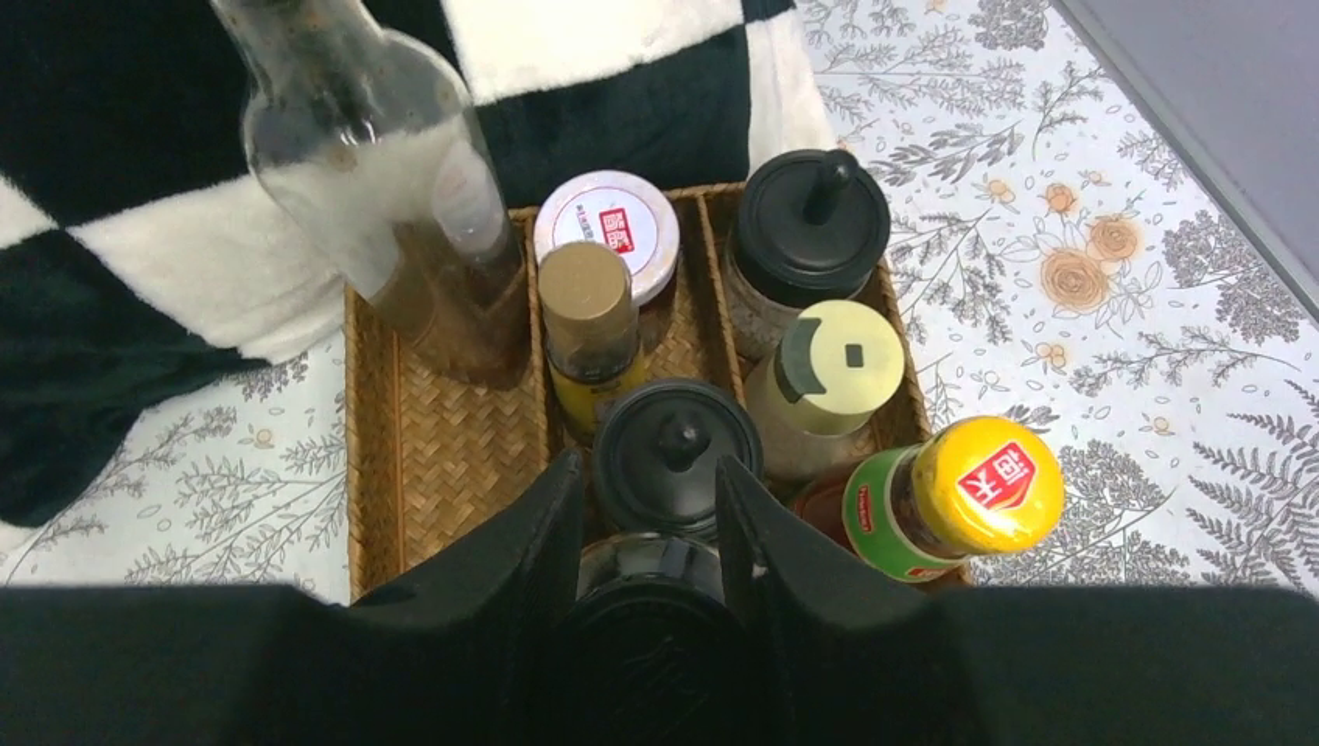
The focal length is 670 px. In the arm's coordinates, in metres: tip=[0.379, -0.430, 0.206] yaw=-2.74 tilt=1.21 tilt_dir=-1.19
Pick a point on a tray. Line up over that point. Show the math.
Tray: at (451, 442)
Going straight down, the gripper lands at: (645, 516)
Error right in the image ~ -0.099 m
Error up in the image ~ 0.053 m
Image right, in the arm's axes = (cos(yaw), sin(yaw)) = (cos(-2.74), sin(-2.74)) = (-0.920, -0.391)
Image up, in the arm's axes = (-sin(yaw), cos(yaw)) = (0.391, -0.920)
Move = error right * image right + error up * image up = -0.099 * (-0.920, -0.391) + 0.053 * (0.391, -0.920) = (0.112, -0.010) m
Target = tip + move = (0.379, -0.430) + (0.112, -0.010) = (0.491, -0.440) m
Length of the move = sqrt(0.112**2 + (-0.010)**2) = 0.112 m
Lined up before moving (within 0.02 m)? 0.112 >= 0.02, so no
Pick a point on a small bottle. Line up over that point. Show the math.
Small bottle: at (946, 501)
Going straight down, the gripper lands at: (645, 516)
Error right in the image ~ 0.069 m
Error up in the image ~ -0.007 m (measured in the arm's xy plane; from this camera angle, the point appears above the landing spot)
Image right, in the arm's axes = (cos(yaw), sin(yaw)) = (cos(-2.74), sin(-2.74)) = (-0.920, -0.391)
Image up, in the arm's axes = (-sin(yaw), cos(yaw)) = (0.391, -0.920)
Move = error right * image right + error up * image up = 0.069 * (-0.920, -0.391) + (-0.007) * (0.391, -0.920) = (-0.066, -0.021) m
Target = tip + move = (0.379, -0.430) + (-0.066, -0.021) = (0.313, -0.451) m
Length of the move = sqrt((-0.066)**2 + (-0.021)**2) = 0.069 m
Lined up before moving (within 0.02 m)? 0.069 >= 0.02, so no
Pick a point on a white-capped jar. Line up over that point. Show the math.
White-capped jar: at (607, 209)
Going straight down, the gripper lands at: (645, 516)
Error right in the image ~ -0.017 m
Error up in the image ~ 0.129 m
Image right, in the arm's axes = (cos(yaw), sin(yaw)) = (cos(-2.74), sin(-2.74)) = (-0.920, -0.391)
Image up, in the arm's axes = (-sin(yaw), cos(yaw)) = (0.391, -0.920)
Move = error right * image right + error up * image up = -0.017 * (-0.920, -0.391) + 0.129 * (0.391, -0.920) = (0.066, -0.112) m
Target = tip + move = (0.379, -0.430) + (0.066, -0.112) = (0.445, -0.542) m
Length of the move = sqrt(0.066**2 + (-0.112)**2) = 0.130 m
Lined up before moving (within 0.02 m)? 0.130 >= 0.02, so no
